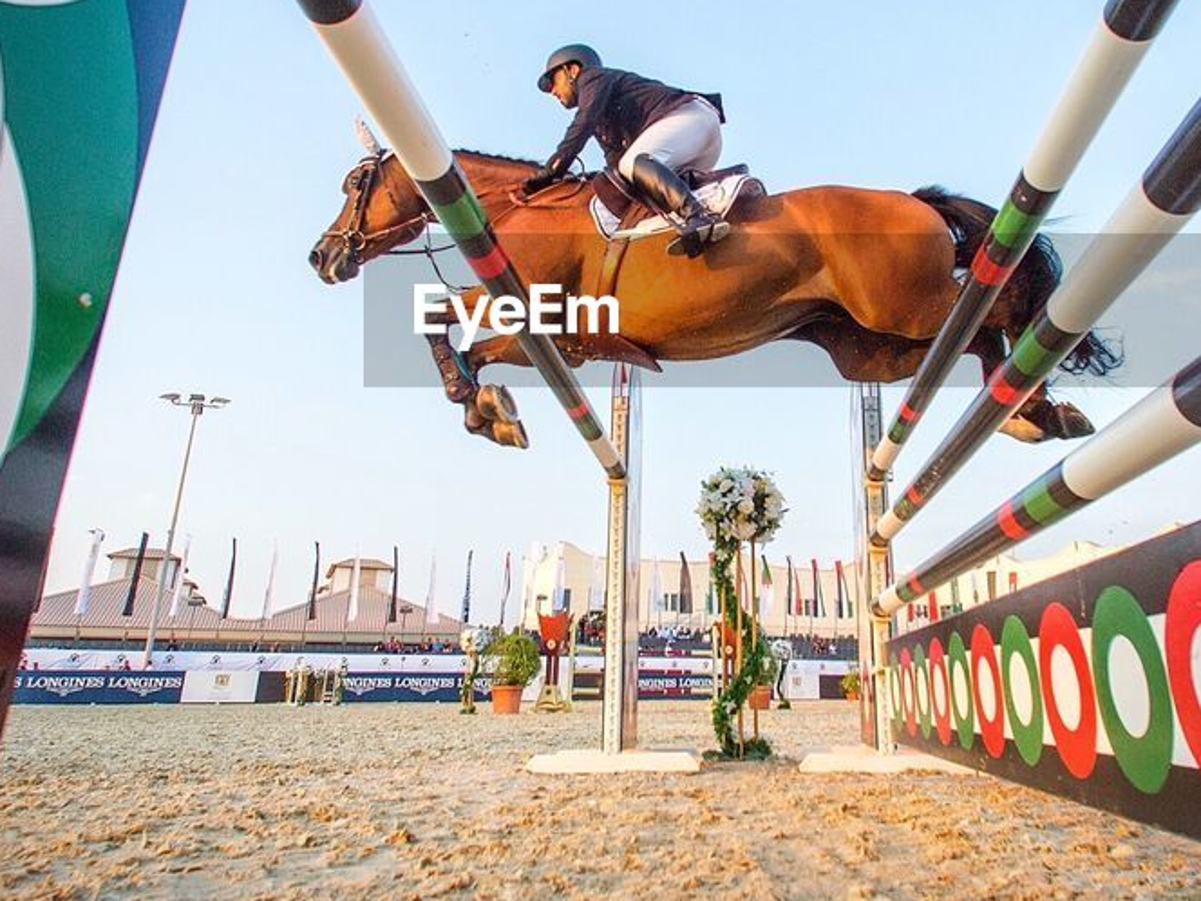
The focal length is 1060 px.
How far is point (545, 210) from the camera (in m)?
3.587
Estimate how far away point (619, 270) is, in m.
3.452
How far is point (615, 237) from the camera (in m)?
3.476
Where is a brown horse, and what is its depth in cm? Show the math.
Position in the image: (733, 290)
Edges: (315, 248), (1115, 359)
Apparent size = sqrt((1115 - 315)**2 + (359 - 248)**2) = 808 px
Physical size ~ 261.4 cm
Distance from the camera = focal length * physical size / apparent size = 1060 * 261.4 / 808 = 342.9 cm
